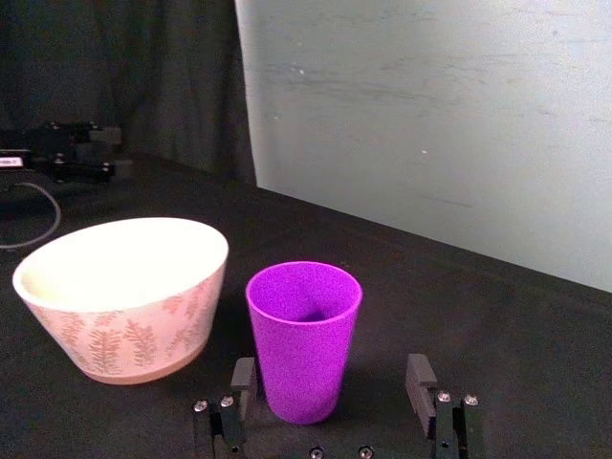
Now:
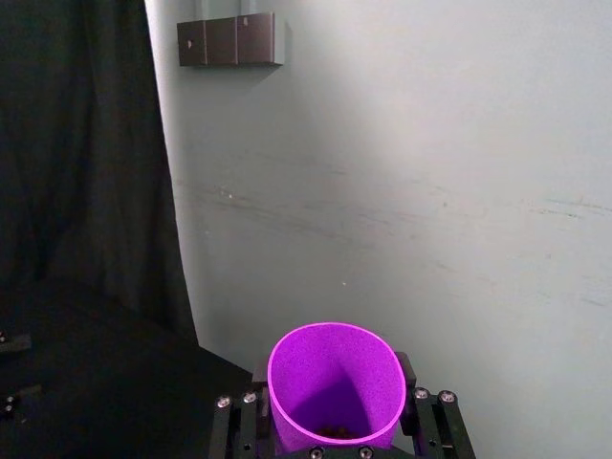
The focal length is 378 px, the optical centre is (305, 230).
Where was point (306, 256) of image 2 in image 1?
[382, 126]
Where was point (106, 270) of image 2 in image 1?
[178, 153]
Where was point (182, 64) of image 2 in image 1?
out of view
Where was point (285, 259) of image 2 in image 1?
[358, 134]
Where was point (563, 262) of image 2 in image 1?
out of view
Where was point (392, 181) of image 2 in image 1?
[489, 16]
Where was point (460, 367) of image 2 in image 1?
[556, 233]
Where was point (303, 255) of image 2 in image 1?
[379, 126]
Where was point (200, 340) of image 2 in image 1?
hidden
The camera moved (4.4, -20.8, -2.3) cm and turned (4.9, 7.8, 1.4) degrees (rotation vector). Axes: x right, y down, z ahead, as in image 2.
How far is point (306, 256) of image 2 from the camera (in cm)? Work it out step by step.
Match in image 1: (382, 126)
Lens distortion: small
With the camera's turn undone = (382, 126) rotated by (-4.9, -7.8, -1.4) degrees = (326, 160)
Shift in y = 160 - 256 = -96 px
Pixels from centre = 160 - 230 = -70 px
Depth = (focal length * move down - pixels from centre * move ahead) / shift = (378 * (-20.8) - (-70) * (-2.3)) / (-96) = (-7862.4 - 161) / (-96) = -8023.4 / (-96) = 83.6 cm
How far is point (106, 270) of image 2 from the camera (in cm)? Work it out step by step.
Match in image 1: (178, 153)
Lens distortion: small
With the camera's turn undone = (178, 153) rotated by (-4.9, -7.8, -1.4) degrees = (118, 187)
Shift in y = 187 - 270 = -83 px
Pixels from centre = 187 - 230 = -43 px
Depth = (focal length * move down - pixels from centre * move ahead) / shift = (378 * (-20.8) - (-43) * (-2.3)) / (-83) = (-7862.4 - 98.9) / (-83) = -7961.3 / (-83) = 95.9 cm
